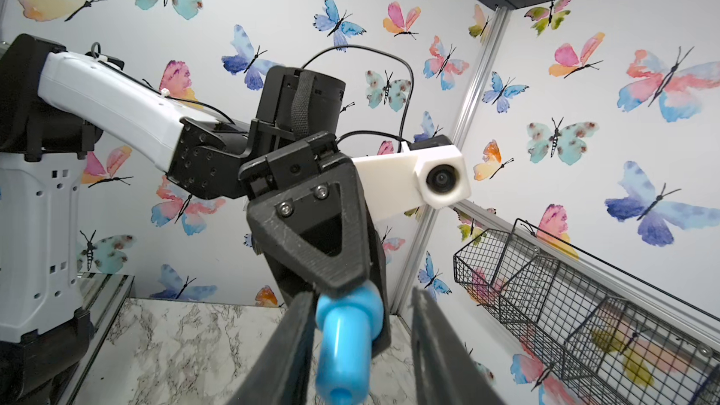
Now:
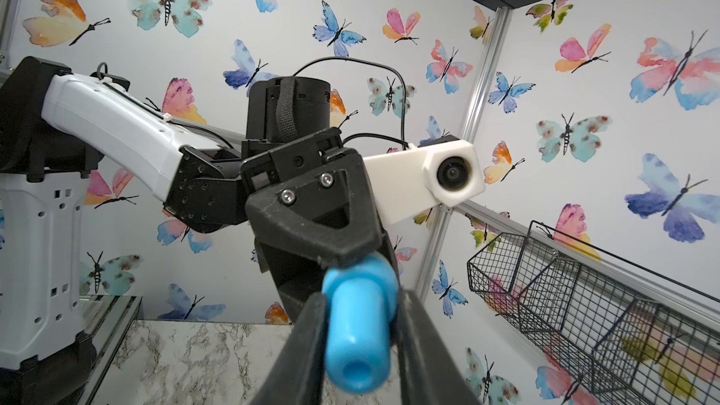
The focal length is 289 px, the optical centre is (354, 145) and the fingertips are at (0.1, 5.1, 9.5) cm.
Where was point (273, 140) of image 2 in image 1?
[281, 127]
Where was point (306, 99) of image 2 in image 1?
[321, 95]
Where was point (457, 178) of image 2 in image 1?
[445, 183]
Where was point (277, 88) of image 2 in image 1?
[295, 80]
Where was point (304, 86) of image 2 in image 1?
[321, 83]
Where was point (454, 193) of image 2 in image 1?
[442, 197]
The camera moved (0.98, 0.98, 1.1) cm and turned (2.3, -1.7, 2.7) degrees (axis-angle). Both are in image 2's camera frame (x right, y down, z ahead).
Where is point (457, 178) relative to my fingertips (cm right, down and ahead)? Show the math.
Same point in image 1: (445, 183)
Lens distortion: small
Corrected for the turn = (445, 183) rotated by (-2.3, 1.7, -2.7) degrees = (457, 191)
Disparity in y = 191 - 178 = 13 px
Pixels from centre = 191 - 145 = 46 px
Depth = (focal length * move down - pixels from centre * move ahead) / disparity = (289 * 0.98 - 46 * 1.1) / 13 = (283.22 - 50.6) / 13 = 232.62 / 13 = 17.9 cm
Right of the camera = (x - centre x) * depth / focal length = (457 - 354) * 17.9 / 289 = 6.4 cm
Down from the camera = (y - centre y) * depth / focal length = (178 - 145) * 17.9 / 289 = 2.0 cm
Offset = (right, down, depth) - fingertips = (6.4, 2.0, 17.9) - (0.1, 5.1, 9.5) = (6.3, -3.1, 8.4) cm
Between the fingers? no
